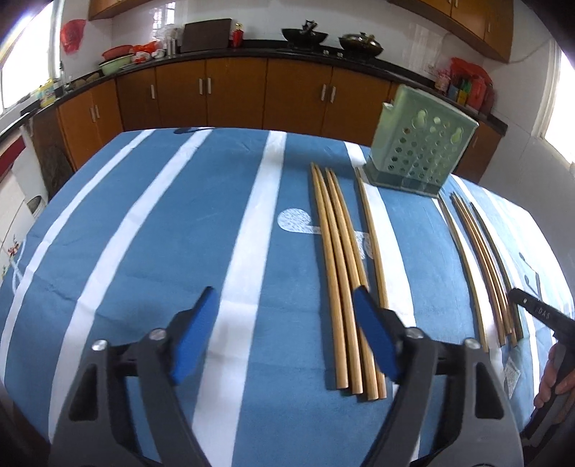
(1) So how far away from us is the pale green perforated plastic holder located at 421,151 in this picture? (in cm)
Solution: 23.2 cm
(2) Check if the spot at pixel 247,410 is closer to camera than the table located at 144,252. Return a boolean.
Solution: true
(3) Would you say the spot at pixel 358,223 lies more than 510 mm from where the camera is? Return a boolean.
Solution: false
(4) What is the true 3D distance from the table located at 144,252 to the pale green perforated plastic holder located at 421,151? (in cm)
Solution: 33.1 cm
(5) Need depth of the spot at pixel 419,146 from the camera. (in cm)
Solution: 22.8 cm
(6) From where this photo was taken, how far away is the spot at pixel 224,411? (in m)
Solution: 0.099 m
